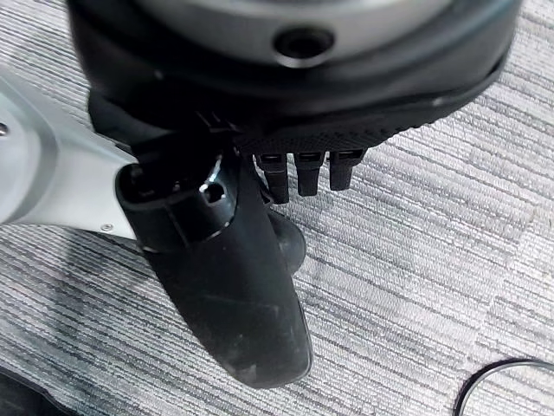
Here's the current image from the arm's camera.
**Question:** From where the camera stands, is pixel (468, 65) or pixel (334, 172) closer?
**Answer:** Pixel (468, 65).

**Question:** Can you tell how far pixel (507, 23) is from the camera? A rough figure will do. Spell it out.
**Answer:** Five centimetres.

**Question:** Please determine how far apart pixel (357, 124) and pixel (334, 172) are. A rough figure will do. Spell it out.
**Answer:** Eleven centimetres.

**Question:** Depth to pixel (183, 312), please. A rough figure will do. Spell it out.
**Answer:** Eight centimetres.

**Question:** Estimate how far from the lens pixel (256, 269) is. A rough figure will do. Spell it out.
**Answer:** Eight centimetres.

